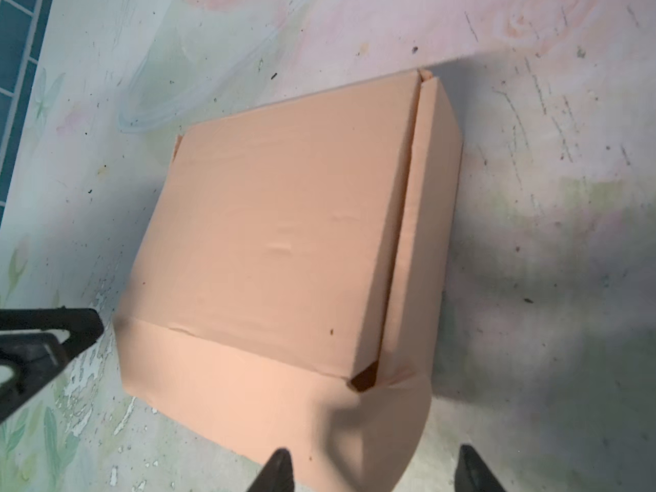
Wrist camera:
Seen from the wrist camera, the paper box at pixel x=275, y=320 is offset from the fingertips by 3.0 cm to the left.
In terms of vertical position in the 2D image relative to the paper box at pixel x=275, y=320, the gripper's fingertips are further down.
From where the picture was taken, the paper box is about 11.8 cm away.
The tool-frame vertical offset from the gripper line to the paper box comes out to 1.9 cm up.
